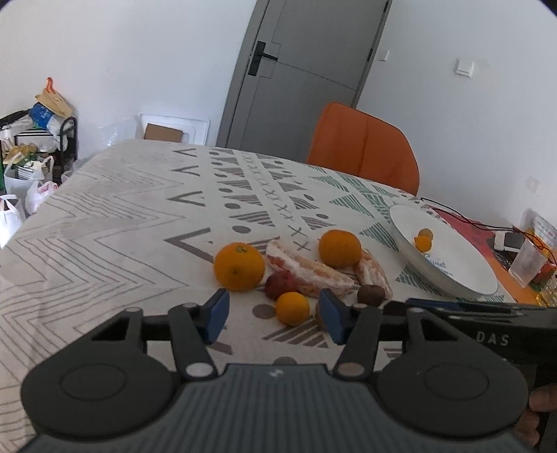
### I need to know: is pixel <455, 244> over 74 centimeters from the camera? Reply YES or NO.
NO.

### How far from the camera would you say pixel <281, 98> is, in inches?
58.8 inches.

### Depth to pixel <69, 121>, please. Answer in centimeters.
108.1 centimeters.

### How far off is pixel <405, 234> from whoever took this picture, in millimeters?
347 millimeters.

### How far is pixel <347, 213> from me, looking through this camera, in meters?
0.368 meters.

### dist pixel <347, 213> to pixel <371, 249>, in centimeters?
8.3 centimeters.

